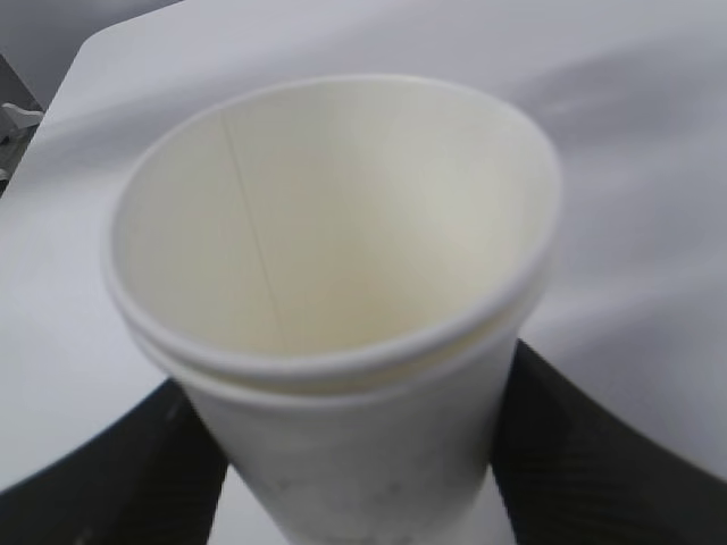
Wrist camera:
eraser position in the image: Not found.
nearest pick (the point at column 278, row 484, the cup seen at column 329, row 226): The point at column 278, row 484.
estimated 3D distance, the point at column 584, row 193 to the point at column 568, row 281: 5.1 cm.
